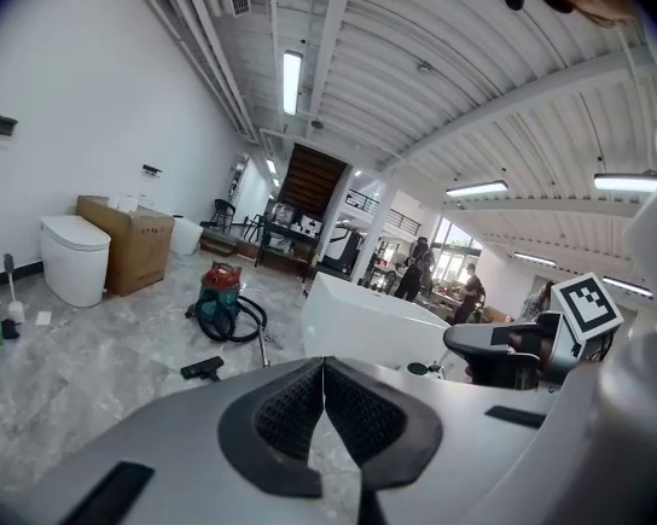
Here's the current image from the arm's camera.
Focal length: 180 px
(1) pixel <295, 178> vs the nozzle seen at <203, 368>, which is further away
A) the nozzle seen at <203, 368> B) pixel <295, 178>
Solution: B)
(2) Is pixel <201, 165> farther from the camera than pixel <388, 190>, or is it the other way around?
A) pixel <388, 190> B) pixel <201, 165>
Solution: A)
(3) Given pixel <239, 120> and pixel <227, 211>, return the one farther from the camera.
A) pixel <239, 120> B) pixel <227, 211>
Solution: B)
